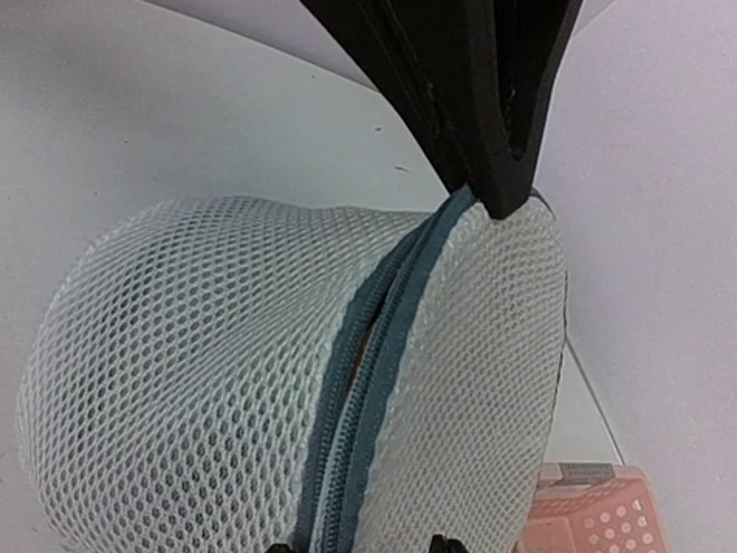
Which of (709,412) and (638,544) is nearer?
(638,544)

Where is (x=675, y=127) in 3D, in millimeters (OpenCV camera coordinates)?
(400, -197, 598)

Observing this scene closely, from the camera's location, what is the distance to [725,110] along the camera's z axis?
54.8 centimetres

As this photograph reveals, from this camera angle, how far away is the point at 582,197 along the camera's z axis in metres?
0.691

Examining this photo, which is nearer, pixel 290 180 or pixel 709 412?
pixel 290 180

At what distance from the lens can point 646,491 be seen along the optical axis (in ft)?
1.204

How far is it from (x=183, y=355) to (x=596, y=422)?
54.9 cm

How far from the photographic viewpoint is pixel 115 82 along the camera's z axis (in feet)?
1.190

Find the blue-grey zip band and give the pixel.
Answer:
(378,330)

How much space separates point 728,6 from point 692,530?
677 millimetres

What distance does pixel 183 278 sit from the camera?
0.137m

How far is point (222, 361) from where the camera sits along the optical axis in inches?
4.71

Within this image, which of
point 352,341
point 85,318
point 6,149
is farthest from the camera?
point 6,149

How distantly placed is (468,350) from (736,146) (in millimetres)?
616

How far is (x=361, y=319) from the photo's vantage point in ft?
0.357

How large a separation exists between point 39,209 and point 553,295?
268mm

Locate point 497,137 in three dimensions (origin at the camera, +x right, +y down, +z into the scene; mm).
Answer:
(28, -31, 112)

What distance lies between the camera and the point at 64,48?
344 millimetres
